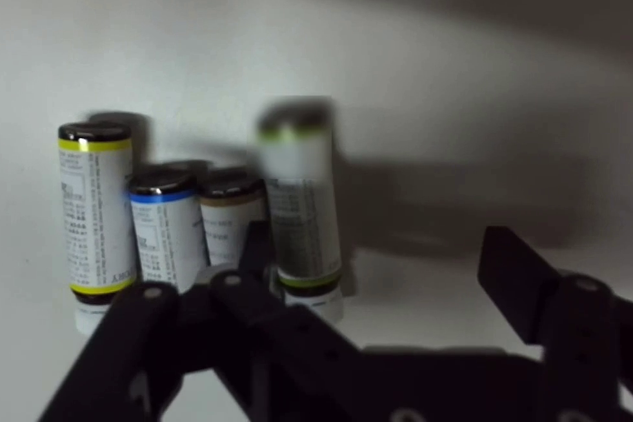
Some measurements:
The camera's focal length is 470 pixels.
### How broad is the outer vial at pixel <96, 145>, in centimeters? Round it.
2 cm.

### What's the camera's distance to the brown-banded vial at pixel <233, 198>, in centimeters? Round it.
16 cm.

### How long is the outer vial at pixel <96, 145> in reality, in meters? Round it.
0.07 m.

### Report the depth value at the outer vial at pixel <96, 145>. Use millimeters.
158 mm.

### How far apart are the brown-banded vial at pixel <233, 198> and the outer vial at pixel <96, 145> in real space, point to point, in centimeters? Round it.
5 cm.

